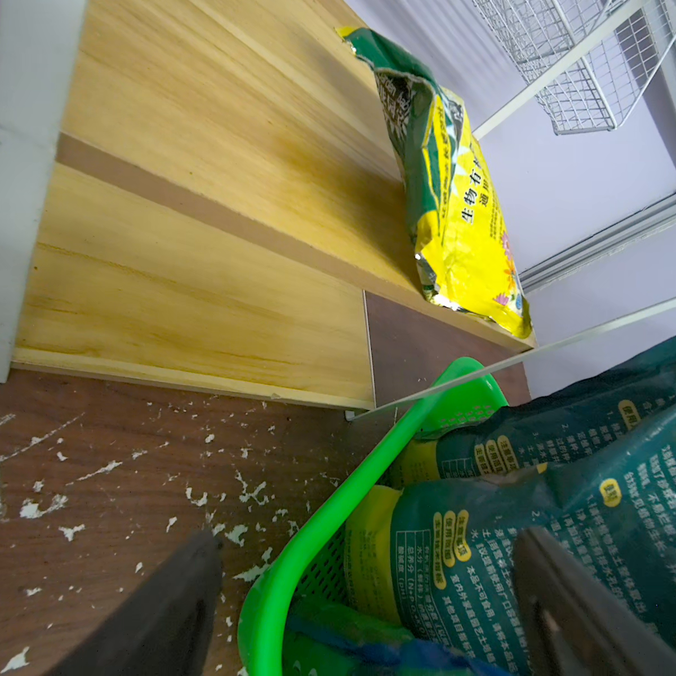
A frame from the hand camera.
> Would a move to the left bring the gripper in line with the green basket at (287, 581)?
Yes
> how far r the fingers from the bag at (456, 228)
Approx. 5.6 in
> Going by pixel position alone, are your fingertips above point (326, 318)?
No
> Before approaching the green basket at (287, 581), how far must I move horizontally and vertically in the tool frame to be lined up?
Left 1.6 in, down 4.6 in
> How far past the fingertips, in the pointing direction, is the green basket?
Approx. 2.5 in
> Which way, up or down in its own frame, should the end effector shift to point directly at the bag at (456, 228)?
Up
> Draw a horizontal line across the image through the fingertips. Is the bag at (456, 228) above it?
Yes
